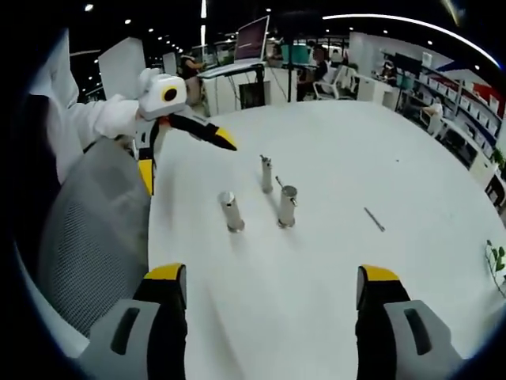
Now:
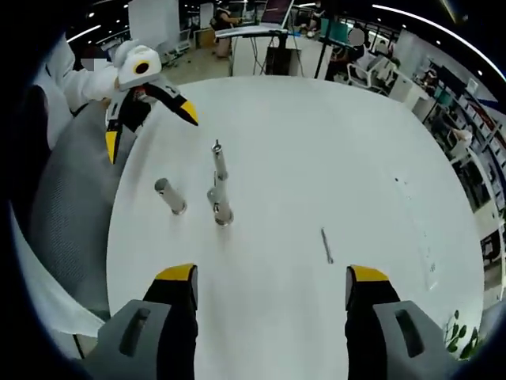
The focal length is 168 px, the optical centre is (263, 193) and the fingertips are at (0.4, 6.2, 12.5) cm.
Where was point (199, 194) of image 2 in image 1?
[251, 209]
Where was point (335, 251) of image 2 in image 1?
[383, 221]
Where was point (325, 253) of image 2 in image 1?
[375, 224]
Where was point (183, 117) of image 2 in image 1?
[218, 144]
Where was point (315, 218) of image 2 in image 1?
[357, 202]
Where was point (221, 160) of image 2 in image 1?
[269, 172]
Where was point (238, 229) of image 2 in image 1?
[302, 227]
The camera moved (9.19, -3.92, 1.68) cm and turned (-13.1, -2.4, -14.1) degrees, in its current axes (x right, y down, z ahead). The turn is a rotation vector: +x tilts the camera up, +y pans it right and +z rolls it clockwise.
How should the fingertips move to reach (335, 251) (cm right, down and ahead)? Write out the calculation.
In image 1: (383, 221)
Lens distortion: too large to triangulate
Depth ≈ 21.0 cm
Right of the camera ≈ 10.1 cm
Down from the camera ≈ 8.1 cm
From the fingertips = (right, down, depth) - fingertips = (10.1, 8.1, 21.0) - (0.4, 6.2, 12.5) = (9.7, 1.9, 8.5) cm
Would closing now pinch that exact spot? no
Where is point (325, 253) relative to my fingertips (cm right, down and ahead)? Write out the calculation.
In image 1: (375, 224)
Lens distortion: too large to triangulate
Depth ≈ 20.8 cm
Right of the camera ≈ 8.4 cm
Down from the camera ≈ 8.2 cm
From the fingertips = (right, down, depth) - fingertips = (8.4, 8.2, 20.8) - (0.4, 6.2, 12.5) = (8.0, 2.0, 8.3) cm
Would closing now pinch that exact spot? no
